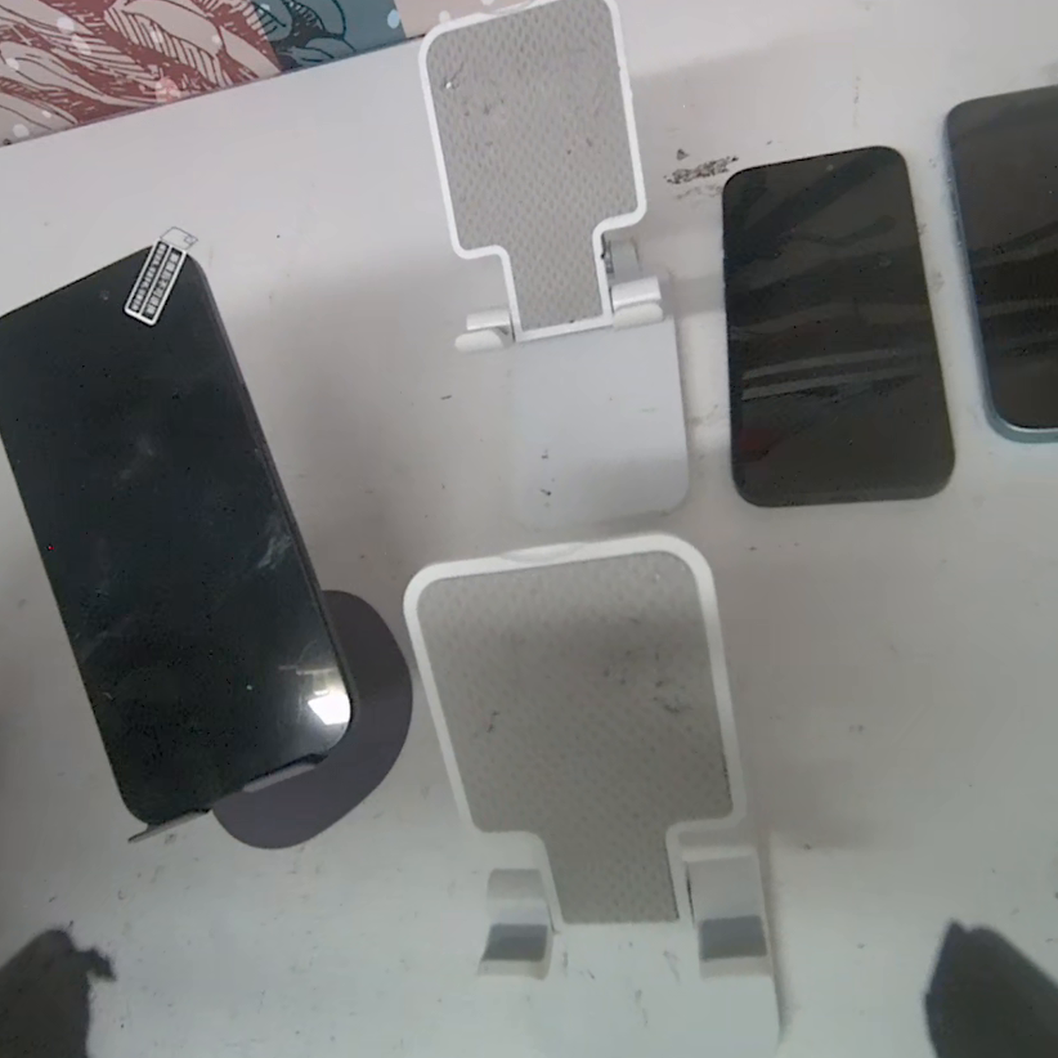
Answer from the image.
Operator: Which side should I shove the black phone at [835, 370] from, left or right, so it slides out of the frame across the more distant side edge?
Robot: right
Operator: Which way should the gripper drift, right or left, to bump into the black phone?
Robot: right
